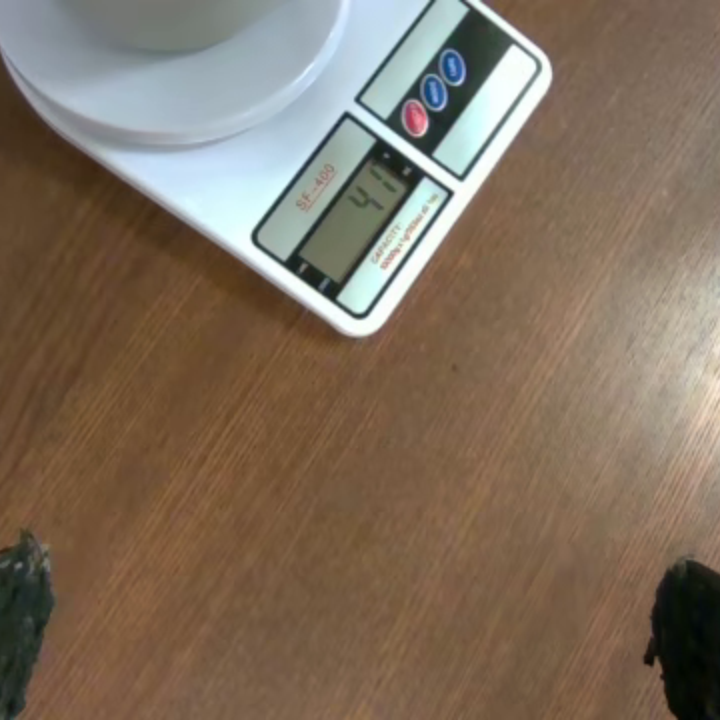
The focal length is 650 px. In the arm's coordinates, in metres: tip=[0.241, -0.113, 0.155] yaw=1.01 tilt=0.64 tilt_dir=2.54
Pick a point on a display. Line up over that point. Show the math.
Display: at (365, 209)
Spot straight below the gripper: (348, 519)
Offset right in the picture: about 0.005 m
Offset up in the picture: about 0.124 m
Picture right, in the arm's axes = (cos(yaw), sin(yaw)) = (cos(1.01), sin(1.01)) = (0.532, 0.847)
Picture up, in the arm's axes = (-sin(yaw), cos(yaw)) = (-0.847, 0.532)
Move = offset right * picture right + offset up * picture up = 0.005 * (0.532, 0.847) + 0.124 * (-0.847, 0.532) = (-0.102, 0.070) m
Target = tip + move = (0.241, -0.113) + (-0.102, 0.070) = (0.139, -0.043) m
Length of the move = sqrt((-0.102)^2 + 0.070^2) = 0.124 m
Already lined up (within 0.02 m)? 0.124 >= 0.02, so no
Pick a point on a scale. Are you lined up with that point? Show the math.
Scale: at (315, 137)
Spot straight below the gripper: (348, 519)
Offset right in the picture: about -0.016 m
Offset up in the picture: about 0.153 m
Picture right, in the arm's axes = (cos(yaw), sin(yaw)) = (cos(1.01), sin(1.01)) = (0.532, 0.847)
Picture up, in the arm's axes = (-sin(yaw), cos(yaw)) = (-0.847, 0.532)
Move = offset right * picture right + offset up * picture up = -0.016 * (0.532, 0.847) + 0.153 * (-0.847, 0.532) = (-0.138, 0.068) m
Target = tip + move = (0.241, -0.113) + (-0.138, 0.068) = (0.103, -0.045) m
Length of the move = sqrt((-0.138)^2 + 0.068^2) = 0.154 m
Lined up (within 0.02 m)? 0.154 >= 0.02, so no
